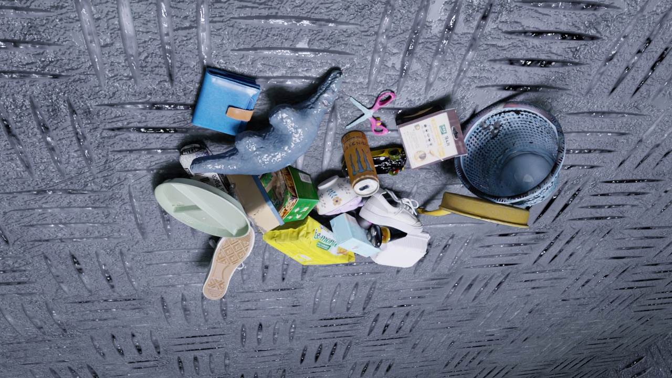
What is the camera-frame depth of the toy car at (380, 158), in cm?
111.5
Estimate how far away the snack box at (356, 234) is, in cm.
128.4
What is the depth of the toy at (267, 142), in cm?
96.8
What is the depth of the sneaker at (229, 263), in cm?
128.6
